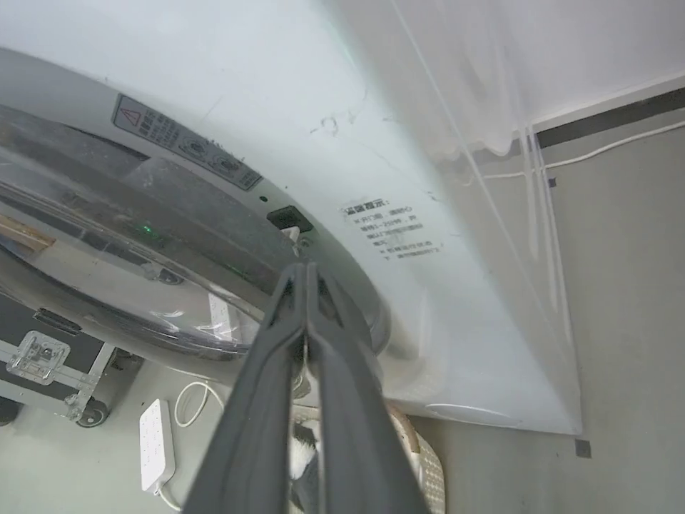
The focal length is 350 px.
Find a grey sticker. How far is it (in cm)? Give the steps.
Location: (139, 120)
Opposite edges: (115, 108), (260, 180)
Size in pixels = sqrt((260 - 115)^2 + (180 - 108)^2) = 162 px
Physical size: about 7.8 cm
Distance from the camera = focal length * physical size / size in pixels = 350 * 7.8 / 162 = 16.9 cm
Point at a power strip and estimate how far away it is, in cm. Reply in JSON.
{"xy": [158, 462], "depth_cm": 87.8}
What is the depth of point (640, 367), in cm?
43.0
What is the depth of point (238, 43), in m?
0.108
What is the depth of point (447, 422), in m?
0.537
